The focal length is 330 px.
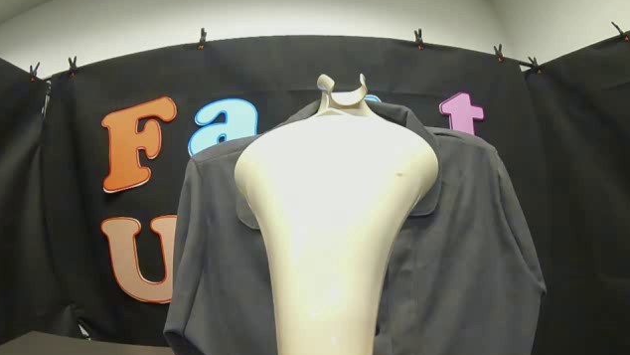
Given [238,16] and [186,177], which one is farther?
[238,16]

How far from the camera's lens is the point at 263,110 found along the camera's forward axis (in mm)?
1032

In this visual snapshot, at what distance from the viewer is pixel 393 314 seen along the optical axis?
31.7 cm

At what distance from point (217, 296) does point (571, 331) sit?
1277 mm

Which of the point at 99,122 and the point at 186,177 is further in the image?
the point at 99,122

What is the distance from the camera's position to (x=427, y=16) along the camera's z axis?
1483 millimetres

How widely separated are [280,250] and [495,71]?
1.45 m

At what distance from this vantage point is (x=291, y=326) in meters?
0.10

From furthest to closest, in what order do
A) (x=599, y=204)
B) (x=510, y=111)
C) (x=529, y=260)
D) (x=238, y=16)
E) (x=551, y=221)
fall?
(x=238, y=16) > (x=510, y=111) > (x=551, y=221) > (x=599, y=204) > (x=529, y=260)

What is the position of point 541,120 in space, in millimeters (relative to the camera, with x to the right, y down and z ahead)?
(937, -322, 1119)

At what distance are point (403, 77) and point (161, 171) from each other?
921 millimetres

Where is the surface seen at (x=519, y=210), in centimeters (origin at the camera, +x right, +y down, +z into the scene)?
(25.6, 3.7, 35.0)

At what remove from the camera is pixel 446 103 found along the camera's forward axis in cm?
110.2

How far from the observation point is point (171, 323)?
27.2 centimetres

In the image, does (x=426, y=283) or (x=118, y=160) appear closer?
(x=426, y=283)

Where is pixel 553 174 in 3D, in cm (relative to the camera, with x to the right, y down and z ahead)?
(93.5, -6.0, 103.7)

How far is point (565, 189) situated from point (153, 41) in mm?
1820

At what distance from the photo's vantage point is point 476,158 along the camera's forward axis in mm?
385

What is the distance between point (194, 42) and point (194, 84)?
1.087 ft

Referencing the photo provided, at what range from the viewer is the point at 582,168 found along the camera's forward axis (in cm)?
92.4

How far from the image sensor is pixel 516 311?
30.3 centimetres

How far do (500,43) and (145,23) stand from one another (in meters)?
1.86

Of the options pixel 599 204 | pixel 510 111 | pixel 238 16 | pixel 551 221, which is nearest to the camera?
pixel 599 204
